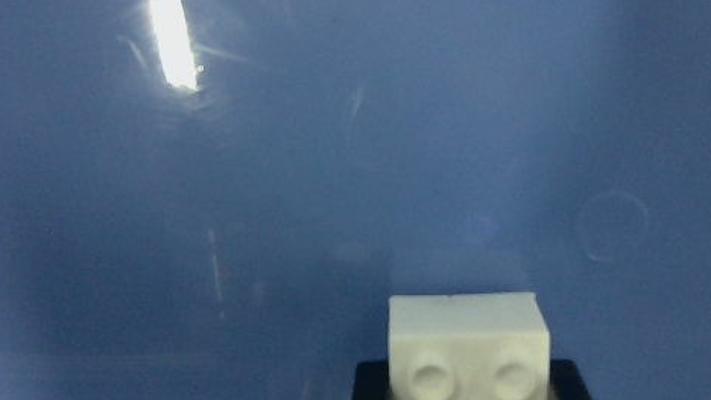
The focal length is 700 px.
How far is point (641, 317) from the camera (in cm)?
16.2
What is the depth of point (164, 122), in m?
0.150
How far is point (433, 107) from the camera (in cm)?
15.0
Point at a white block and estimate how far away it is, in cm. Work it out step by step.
Pixel: (468, 355)
Opposite edges: (391, 385), (546, 385)
Size in the image = 546 - 391 = 155 px
Real size ≈ 3.1 cm
Depth = focal length × real size / size in the image = 700 × 3.1 / 155 = 14.0 cm
